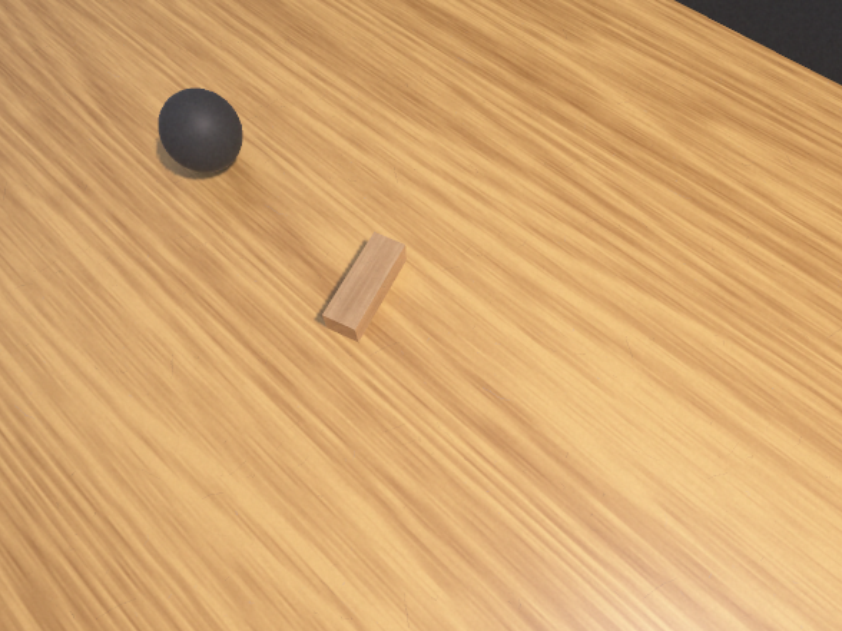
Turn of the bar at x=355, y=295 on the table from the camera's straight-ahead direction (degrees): 28
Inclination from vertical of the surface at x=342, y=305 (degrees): 90
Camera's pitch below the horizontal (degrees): 63
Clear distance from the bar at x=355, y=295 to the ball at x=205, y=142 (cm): 12.2
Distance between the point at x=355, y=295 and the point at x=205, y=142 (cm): 15.1
